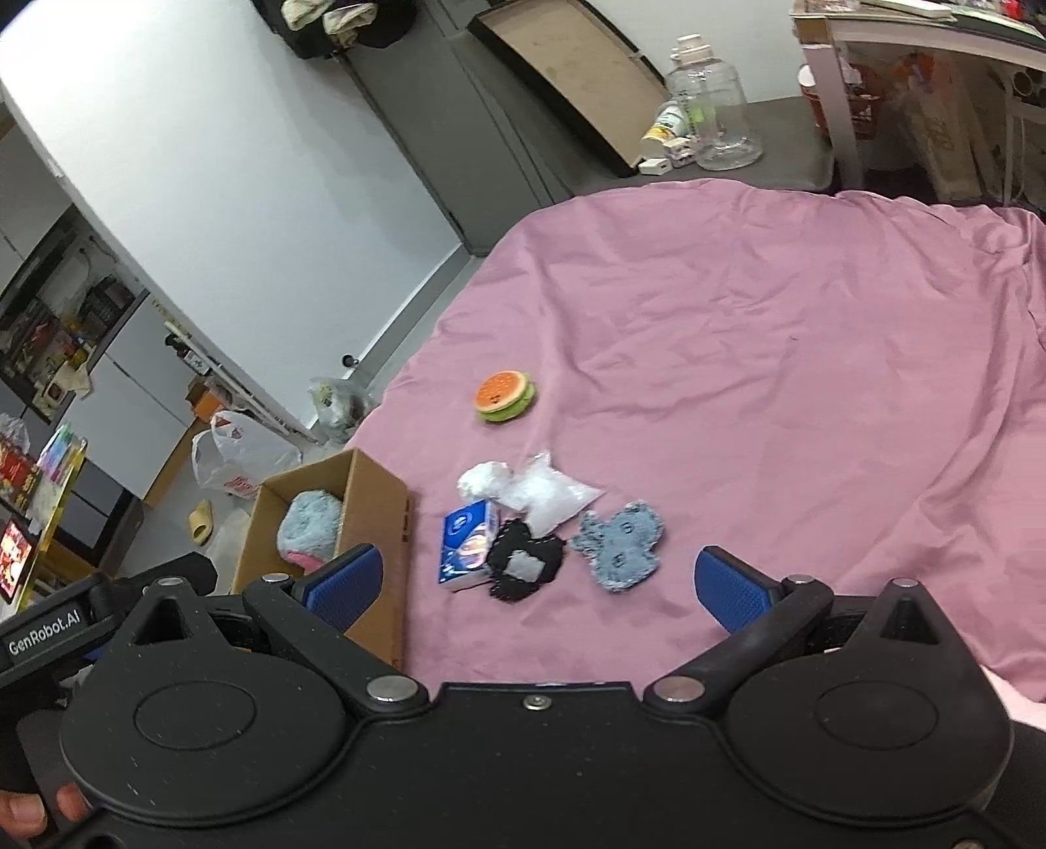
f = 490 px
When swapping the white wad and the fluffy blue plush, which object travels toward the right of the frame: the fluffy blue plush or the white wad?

the fluffy blue plush

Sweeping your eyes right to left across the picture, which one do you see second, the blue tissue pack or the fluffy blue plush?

the fluffy blue plush

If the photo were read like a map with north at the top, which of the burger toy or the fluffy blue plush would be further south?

the fluffy blue plush

